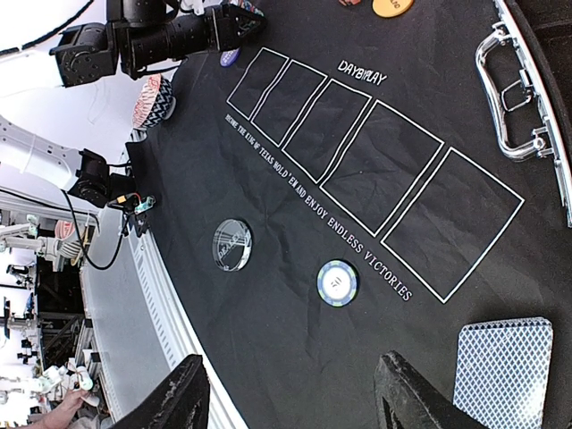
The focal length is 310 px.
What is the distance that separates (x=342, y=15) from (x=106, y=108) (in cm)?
58.7

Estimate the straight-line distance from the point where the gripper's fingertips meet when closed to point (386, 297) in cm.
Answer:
15.3

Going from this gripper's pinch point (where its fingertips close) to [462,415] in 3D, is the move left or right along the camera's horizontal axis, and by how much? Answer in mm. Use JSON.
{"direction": "right", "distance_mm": 39}

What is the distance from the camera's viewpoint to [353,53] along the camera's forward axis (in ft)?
0.932

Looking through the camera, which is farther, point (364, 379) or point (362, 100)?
point (362, 100)

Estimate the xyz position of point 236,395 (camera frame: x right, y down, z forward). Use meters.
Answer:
(-0.060, 0.213, 0.309)

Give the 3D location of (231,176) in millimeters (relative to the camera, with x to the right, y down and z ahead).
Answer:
(-71, -45, 377)

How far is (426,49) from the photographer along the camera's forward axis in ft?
0.755

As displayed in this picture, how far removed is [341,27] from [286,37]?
0.090 m

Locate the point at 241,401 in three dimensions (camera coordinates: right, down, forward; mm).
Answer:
(-53, 217, 302)

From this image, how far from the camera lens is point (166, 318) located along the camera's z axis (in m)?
0.428

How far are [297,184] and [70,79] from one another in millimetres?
306

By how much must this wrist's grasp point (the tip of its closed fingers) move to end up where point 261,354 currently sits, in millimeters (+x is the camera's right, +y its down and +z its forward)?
(-29, 96, 203)

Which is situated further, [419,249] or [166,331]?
[166,331]

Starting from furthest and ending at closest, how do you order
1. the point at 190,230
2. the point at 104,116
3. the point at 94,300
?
the point at 94,300
the point at 104,116
the point at 190,230

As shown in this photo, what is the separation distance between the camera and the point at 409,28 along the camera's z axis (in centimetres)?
24.4

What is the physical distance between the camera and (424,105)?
0.227 meters

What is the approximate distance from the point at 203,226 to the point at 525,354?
0.376m

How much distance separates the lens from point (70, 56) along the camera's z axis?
257 millimetres

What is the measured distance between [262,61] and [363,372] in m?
0.387

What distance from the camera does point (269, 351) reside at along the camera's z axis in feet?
0.954

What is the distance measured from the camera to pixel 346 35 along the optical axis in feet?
0.965

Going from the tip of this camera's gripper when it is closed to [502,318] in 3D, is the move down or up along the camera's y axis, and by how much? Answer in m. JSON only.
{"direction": "down", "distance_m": 0.020}

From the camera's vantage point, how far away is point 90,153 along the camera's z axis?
46.2 centimetres

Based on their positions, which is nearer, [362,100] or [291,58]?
[362,100]

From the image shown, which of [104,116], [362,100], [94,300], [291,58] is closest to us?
[362,100]

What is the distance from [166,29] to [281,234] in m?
0.286
